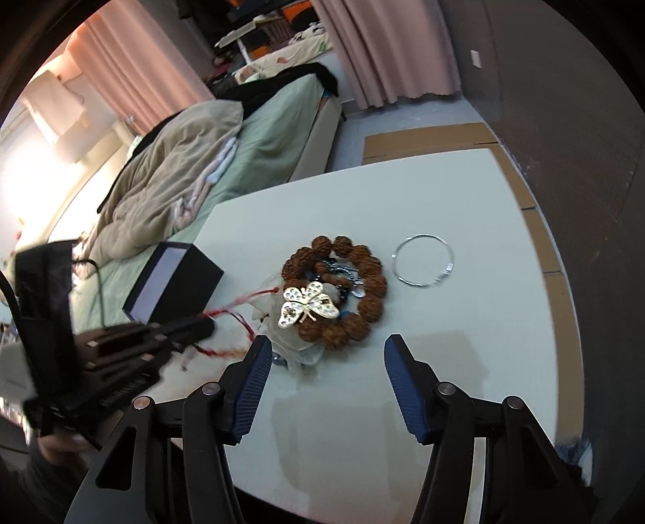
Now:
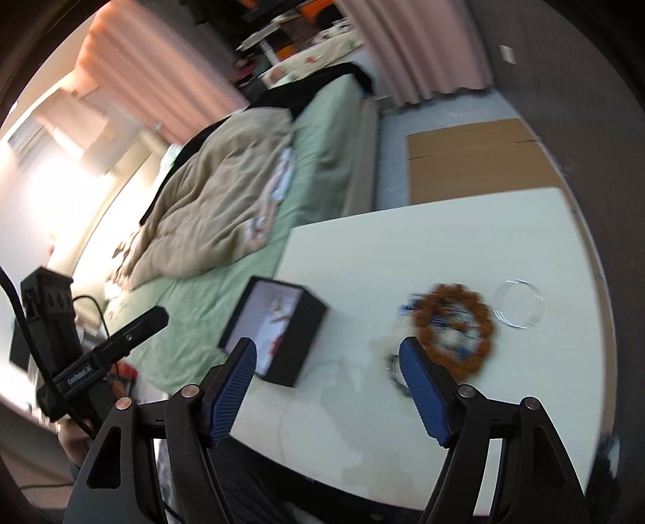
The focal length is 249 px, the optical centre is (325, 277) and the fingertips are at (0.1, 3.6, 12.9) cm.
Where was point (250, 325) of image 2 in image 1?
[155, 292]
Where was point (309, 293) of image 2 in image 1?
[200, 253]
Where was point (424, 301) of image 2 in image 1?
[297, 254]
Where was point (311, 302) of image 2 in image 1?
[199, 261]
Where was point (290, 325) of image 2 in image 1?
[170, 280]
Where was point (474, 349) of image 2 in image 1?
[356, 309]
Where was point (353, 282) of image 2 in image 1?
[249, 247]
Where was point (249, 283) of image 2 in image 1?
[156, 249]
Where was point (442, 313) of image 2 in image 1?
[317, 268]
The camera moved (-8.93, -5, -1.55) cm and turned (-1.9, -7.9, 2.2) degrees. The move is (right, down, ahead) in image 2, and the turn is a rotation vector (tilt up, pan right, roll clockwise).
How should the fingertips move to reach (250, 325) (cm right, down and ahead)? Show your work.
Match in image 1: (155, 292)
Lens distortion: too large to triangulate
Estimated depth ≈ 34.2 cm
Right of the camera ≈ -10.8 cm
Down from the camera ≈ 7.0 cm
From the fingertips = (right, down, depth) - fingertips = (-10.8, 7.0, 34.2) - (0.1, 3.6, 12.9) = (-10.9, 3.4, 21.3) cm
Is that point where the fingertips would close? no
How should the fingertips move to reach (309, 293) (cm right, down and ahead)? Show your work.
Match in image 1: (200, 253)
Lens distortion: too large to triangulate
Estimated depth ≈ 28.3 cm
Right of the camera = (x - centre x) · depth / focal length = (309 - 325) · 28.3 / 249 = -1.8 cm
Down from the camera = (y - centre y) · depth / focal length = (293 - 277) · 28.3 / 249 = 1.8 cm
From the fingertips = (right, down, depth) - fingertips = (-1.8, 1.8, 28.3) - (0.1, 3.6, 12.9) = (-1.9, -1.8, 15.4) cm
Is that point where the fingertips would close? no
